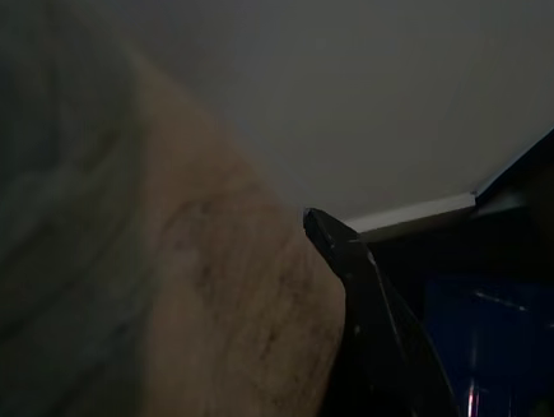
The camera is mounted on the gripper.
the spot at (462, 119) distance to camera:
460 mm.
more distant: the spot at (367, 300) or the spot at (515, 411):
The spot at (515, 411).
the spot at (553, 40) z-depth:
364 mm.
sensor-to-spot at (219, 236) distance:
63 mm.
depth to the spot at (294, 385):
63 mm.
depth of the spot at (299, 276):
66 mm.
